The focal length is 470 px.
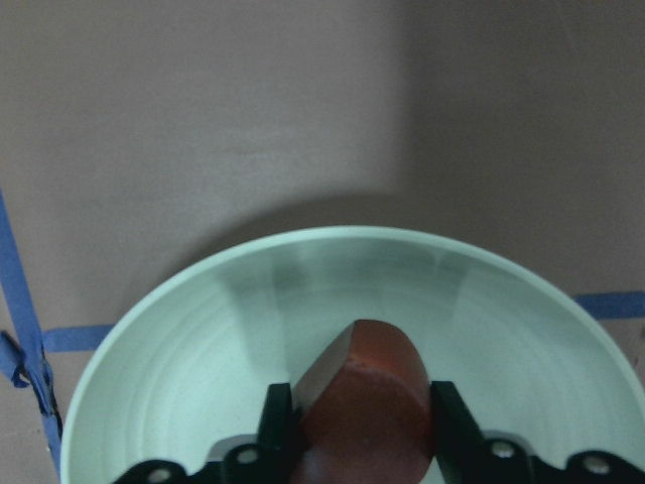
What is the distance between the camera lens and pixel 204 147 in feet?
0.50

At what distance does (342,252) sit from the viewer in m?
0.15

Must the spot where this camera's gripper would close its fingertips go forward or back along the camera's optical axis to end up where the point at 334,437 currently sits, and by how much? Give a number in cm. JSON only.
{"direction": "back", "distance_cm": 2.7}

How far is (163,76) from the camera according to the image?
14.8 centimetres

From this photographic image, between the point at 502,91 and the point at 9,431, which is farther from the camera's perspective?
the point at 9,431

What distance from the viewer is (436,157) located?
5.95 inches

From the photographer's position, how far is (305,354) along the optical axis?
0.538ft

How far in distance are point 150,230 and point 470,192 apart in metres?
0.11

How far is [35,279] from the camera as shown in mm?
168

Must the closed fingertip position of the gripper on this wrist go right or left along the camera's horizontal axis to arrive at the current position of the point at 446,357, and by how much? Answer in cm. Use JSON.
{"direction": "right", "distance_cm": 3.0}

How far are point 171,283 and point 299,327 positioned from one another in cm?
4.6

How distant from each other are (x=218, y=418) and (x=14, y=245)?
9.6 centimetres

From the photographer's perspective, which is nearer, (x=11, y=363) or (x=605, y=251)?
(x=605, y=251)

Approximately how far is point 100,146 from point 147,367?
0.247 ft

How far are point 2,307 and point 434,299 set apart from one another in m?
0.16

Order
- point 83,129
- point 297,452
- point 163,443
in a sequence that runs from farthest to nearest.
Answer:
point 163,443 → point 83,129 → point 297,452

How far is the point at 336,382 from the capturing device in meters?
0.13

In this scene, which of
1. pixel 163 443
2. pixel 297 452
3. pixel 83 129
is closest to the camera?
pixel 297 452

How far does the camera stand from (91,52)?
0.15 m

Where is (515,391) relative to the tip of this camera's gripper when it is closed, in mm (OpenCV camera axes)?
(54, -6, 4)

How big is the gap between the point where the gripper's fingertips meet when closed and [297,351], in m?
0.03

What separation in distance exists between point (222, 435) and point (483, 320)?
0.342ft

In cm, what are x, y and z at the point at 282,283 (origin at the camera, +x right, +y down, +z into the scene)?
(-1.4, 1.3, 15.2)

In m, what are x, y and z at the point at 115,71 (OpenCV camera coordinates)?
(-0.066, -0.055, 0.148)

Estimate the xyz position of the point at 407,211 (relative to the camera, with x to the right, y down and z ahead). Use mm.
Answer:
(28, -11, 156)

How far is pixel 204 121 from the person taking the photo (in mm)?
151

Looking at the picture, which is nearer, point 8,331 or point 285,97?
point 285,97
